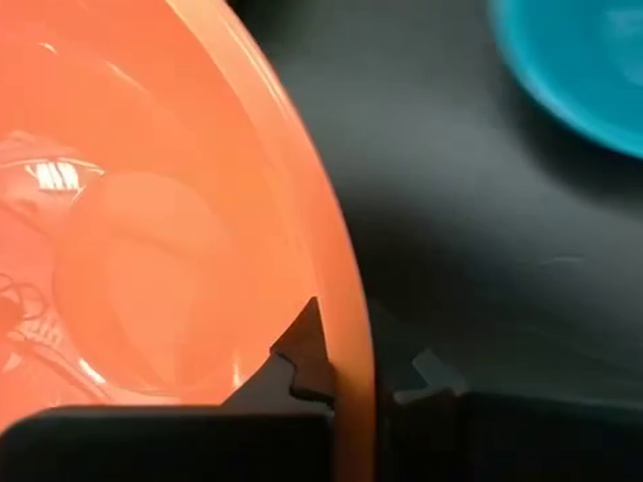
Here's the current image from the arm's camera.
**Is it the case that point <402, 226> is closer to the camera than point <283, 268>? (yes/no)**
No

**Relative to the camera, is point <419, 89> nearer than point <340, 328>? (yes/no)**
No

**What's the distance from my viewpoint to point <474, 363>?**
9.8 inches

